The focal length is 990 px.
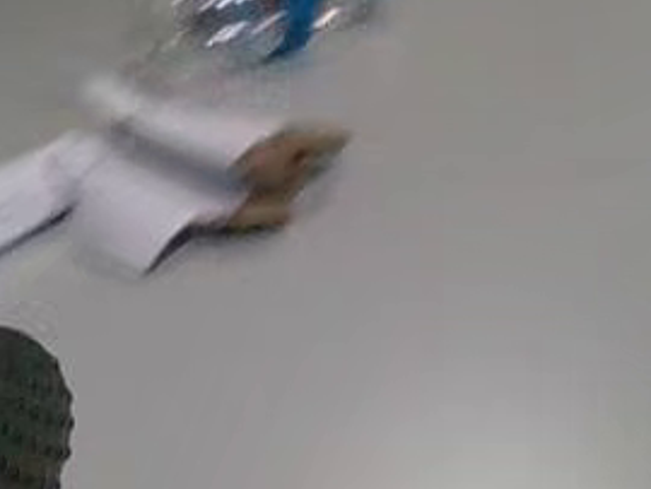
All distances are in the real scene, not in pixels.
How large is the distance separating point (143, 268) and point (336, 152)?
9.6 cm

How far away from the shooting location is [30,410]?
0.299ft

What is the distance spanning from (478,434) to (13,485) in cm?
16.0

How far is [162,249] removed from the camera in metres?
0.323

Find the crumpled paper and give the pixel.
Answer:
(97, 189)

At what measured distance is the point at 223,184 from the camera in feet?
1.120

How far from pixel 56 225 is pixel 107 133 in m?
0.070

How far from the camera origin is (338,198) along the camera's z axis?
0.341m

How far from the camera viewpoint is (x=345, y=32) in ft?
1.600

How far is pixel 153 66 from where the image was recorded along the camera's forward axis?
45.8 cm

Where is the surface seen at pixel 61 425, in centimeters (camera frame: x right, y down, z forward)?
(-2.7, 1.9, 10.0)

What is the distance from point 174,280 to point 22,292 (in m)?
0.049

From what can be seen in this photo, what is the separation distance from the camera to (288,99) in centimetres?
42.2

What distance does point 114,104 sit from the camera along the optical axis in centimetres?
41.7

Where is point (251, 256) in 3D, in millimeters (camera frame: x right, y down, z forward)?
(-24, 4, 312)
